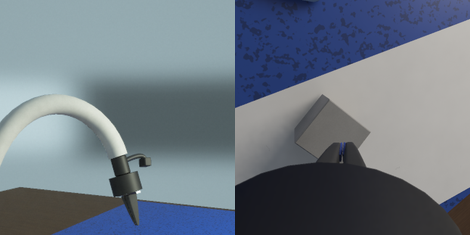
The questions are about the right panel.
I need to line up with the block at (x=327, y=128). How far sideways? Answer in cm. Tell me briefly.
The side-to-side move that centers the gripper on the block at (x=327, y=128) is 1.5 cm left.
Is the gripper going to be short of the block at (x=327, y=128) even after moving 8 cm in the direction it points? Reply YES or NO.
NO.
